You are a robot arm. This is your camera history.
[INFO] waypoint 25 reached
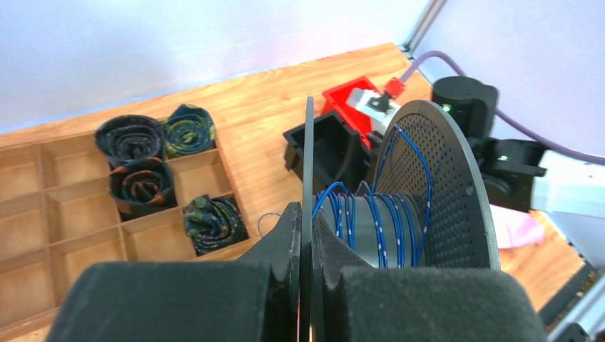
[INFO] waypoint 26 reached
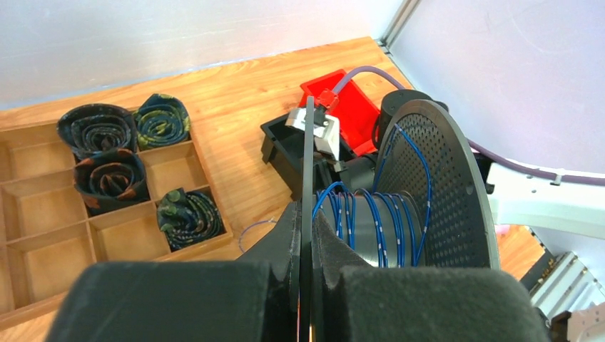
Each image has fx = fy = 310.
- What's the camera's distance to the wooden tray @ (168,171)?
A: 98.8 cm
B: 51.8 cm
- B
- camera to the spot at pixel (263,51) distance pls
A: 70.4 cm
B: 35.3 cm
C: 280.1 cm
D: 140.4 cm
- A
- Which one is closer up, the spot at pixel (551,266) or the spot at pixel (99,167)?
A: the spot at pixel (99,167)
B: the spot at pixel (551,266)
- A
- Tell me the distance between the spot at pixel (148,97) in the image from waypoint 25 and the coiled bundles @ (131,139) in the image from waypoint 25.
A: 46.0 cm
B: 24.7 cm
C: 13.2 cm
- C
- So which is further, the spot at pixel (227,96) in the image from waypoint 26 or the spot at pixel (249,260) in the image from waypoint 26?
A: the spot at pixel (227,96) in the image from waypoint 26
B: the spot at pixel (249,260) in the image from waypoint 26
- A
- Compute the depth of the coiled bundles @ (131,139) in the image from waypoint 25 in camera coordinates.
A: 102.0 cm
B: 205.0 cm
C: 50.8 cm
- C
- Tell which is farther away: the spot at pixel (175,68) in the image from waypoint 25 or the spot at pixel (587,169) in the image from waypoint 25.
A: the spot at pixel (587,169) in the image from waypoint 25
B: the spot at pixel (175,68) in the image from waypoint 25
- B
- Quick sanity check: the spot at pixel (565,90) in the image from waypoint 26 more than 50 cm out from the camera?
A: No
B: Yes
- B
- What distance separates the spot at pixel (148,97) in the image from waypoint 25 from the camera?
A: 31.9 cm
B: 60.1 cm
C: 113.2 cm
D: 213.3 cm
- B
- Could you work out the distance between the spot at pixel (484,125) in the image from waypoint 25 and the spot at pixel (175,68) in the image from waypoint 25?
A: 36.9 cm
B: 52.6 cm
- B
